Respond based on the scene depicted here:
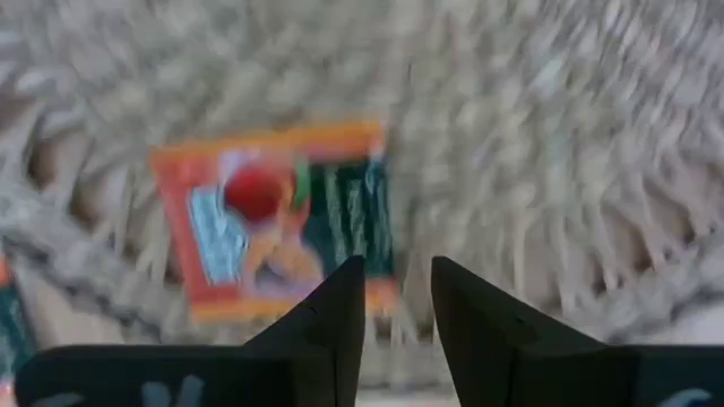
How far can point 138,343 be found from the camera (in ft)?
0.463

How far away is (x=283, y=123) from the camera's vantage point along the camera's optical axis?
4.71 inches

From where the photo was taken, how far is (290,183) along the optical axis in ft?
0.386

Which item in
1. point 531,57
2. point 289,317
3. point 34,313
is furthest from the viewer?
point 34,313

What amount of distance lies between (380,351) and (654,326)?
10.3 centimetres

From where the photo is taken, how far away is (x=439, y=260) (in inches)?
4.06

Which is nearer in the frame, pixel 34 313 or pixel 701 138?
pixel 701 138

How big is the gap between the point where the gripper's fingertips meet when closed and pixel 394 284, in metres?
0.024

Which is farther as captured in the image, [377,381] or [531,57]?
[377,381]

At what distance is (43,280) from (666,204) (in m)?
0.225

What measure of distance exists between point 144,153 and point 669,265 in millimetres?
186

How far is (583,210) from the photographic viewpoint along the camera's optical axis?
12.5 centimetres

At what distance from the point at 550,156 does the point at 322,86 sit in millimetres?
77

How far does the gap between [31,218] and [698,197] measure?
0.232 m

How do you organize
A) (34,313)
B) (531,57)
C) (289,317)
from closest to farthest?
(289,317) < (531,57) < (34,313)

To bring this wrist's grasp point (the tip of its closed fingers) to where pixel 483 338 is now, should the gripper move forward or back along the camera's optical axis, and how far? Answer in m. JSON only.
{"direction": "back", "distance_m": 0.039}

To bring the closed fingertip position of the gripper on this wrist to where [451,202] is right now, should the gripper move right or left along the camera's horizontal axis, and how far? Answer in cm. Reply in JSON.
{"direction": "right", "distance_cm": 1.9}

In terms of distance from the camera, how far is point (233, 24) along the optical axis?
0.369 ft

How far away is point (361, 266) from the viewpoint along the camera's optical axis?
3.90 inches

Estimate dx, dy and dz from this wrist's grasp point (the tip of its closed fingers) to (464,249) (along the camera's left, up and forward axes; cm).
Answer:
(-2.4, 0.3, 2.0)

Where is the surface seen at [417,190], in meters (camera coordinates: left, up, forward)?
(-0.018, 0.005, 0.124)

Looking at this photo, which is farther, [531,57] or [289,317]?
[531,57]

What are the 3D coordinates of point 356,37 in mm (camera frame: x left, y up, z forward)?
(2, 52, 113)

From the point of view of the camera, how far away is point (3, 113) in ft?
0.397

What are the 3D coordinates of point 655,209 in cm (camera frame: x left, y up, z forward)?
(-9.9, -0.1, 12.4)

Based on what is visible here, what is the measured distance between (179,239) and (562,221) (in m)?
0.131

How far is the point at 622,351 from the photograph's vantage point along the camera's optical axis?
0.122ft
